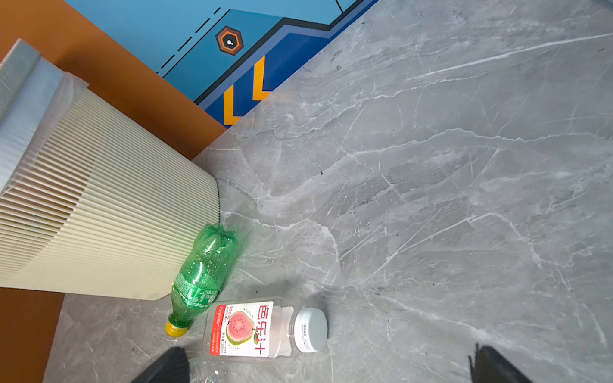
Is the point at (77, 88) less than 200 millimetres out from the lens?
no
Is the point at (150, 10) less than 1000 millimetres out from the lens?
yes
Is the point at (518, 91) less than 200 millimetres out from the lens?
no
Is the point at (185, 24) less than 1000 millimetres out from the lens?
yes
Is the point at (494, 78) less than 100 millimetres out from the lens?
no
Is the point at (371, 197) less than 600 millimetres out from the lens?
yes
